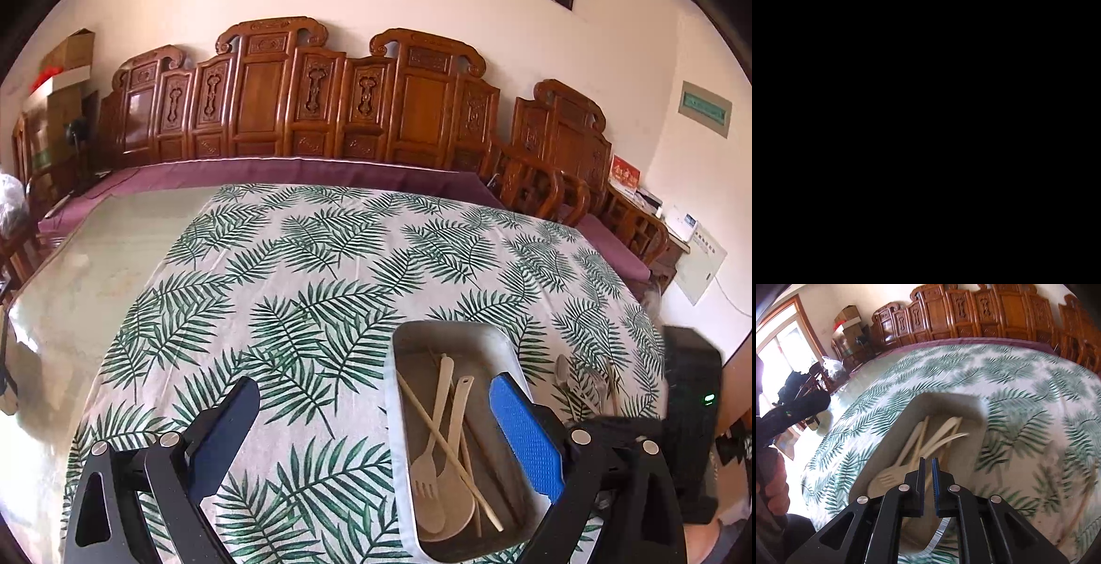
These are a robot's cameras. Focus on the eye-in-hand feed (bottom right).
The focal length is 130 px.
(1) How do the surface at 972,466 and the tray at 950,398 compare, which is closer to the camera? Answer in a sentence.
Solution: Checking the surface at 972,466 against the tray at 950,398, the one with less depth is the surface at 972,466.
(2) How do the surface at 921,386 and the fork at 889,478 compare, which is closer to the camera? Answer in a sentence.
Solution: Checking the surface at 921,386 against the fork at 889,478, the one with less depth is the fork at 889,478.
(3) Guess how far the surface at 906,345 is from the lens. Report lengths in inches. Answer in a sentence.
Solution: The estimated depth of the surface at 906,345 from the camera is 51.0 inches.
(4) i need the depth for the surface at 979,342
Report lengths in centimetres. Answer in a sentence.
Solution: From where the picture was taken, the surface at 979,342 is about 76.5 centimetres away.
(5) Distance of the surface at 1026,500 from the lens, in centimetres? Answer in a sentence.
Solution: The surface at 1026,500 appears at a camera distance of 11.2 centimetres.
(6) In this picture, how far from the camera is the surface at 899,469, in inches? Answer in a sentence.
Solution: The depth of the surface at 899,469 is 7.4 inches.
